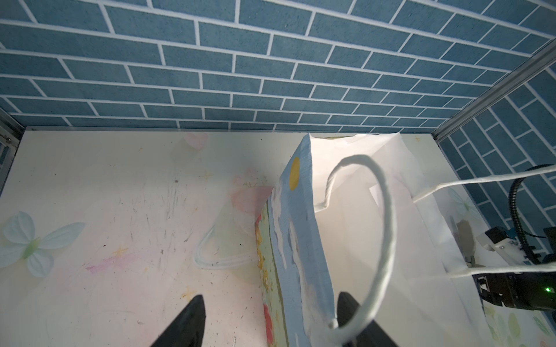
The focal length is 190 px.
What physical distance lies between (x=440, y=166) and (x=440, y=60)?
0.324 m

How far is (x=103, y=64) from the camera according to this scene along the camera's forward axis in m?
0.335

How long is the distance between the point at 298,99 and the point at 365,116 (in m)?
0.236

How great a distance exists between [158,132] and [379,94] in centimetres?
55.8

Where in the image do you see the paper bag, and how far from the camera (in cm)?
(297, 240), 17.5 cm

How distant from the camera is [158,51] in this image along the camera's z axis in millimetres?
333

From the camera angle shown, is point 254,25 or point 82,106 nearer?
point 254,25

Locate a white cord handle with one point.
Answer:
(385, 228)

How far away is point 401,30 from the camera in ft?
1.229

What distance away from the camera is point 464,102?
2.024ft

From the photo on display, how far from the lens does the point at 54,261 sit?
31.4 centimetres

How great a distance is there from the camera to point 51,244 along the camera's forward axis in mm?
322

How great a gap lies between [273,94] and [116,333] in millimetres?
495

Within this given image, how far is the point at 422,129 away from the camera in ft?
2.305

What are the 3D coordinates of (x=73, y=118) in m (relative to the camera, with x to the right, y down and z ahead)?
(-0.412, -0.141, 0.408)

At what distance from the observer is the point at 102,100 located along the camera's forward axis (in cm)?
38.8

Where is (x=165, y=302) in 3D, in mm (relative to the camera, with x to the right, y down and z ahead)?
(-174, 174, 322)

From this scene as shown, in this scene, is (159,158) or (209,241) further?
(159,158)

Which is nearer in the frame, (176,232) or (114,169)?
(176,232)
